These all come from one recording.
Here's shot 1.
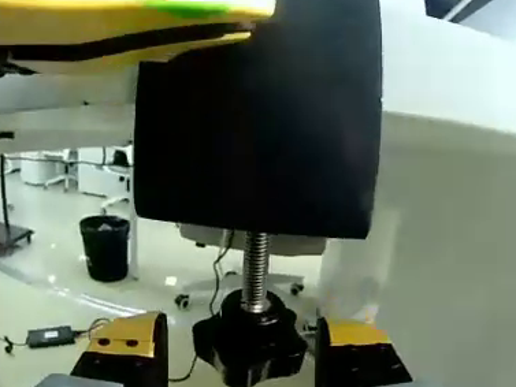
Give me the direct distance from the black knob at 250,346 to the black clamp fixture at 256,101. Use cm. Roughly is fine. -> 7 cm
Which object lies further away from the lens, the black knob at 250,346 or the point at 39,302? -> the point at 39,302
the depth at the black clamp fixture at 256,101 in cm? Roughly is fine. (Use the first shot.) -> 5 cm
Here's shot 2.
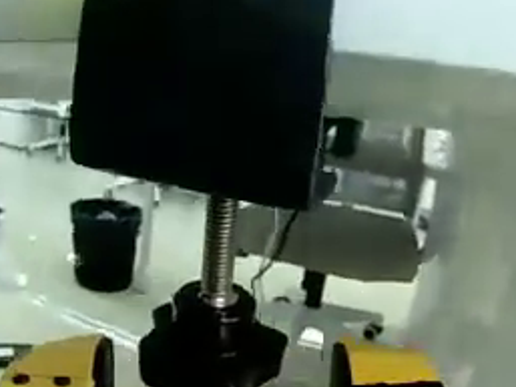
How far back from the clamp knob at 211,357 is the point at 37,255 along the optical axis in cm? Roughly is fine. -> 147 cm
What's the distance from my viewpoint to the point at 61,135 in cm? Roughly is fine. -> 352 cm
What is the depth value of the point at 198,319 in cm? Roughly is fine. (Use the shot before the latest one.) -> 108 cm
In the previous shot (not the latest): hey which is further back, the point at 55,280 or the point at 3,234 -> the point at 3,234
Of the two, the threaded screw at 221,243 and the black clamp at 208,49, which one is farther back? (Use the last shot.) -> the threaded screw
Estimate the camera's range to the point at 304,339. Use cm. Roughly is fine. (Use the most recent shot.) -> 114 cm
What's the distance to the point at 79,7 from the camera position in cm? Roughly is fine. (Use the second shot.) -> 8 cm
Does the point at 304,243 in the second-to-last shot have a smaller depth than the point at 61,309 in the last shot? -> yes
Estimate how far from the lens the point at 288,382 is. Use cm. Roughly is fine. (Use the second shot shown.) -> 104 cm
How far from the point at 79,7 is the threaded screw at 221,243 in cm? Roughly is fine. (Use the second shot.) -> 7 cm
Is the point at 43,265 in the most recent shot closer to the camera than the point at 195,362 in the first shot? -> no
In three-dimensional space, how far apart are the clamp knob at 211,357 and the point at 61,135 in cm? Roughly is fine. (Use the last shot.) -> 389 cm
